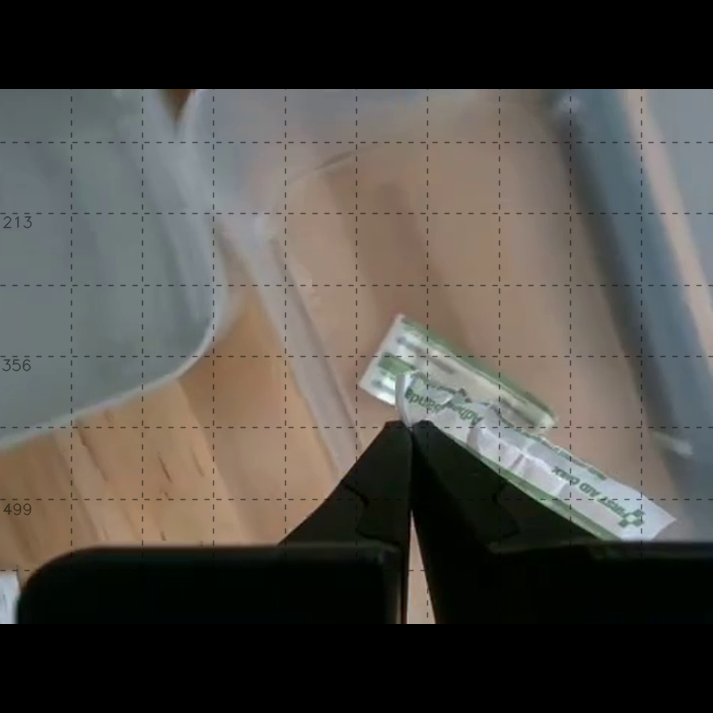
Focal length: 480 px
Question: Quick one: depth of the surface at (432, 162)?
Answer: 0.197 metres

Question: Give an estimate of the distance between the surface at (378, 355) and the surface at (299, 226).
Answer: 0.062 metres

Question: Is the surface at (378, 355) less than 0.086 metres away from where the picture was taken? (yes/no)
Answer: no

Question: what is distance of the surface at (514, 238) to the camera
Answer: 0.201 metres

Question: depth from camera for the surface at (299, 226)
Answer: 0.197 metres

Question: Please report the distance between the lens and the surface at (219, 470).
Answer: 0.205 metres

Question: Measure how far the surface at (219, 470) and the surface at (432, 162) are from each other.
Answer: 0.156 metres

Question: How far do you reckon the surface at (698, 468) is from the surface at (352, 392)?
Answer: 0.162 metres

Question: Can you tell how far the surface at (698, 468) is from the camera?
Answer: 0.213 metres

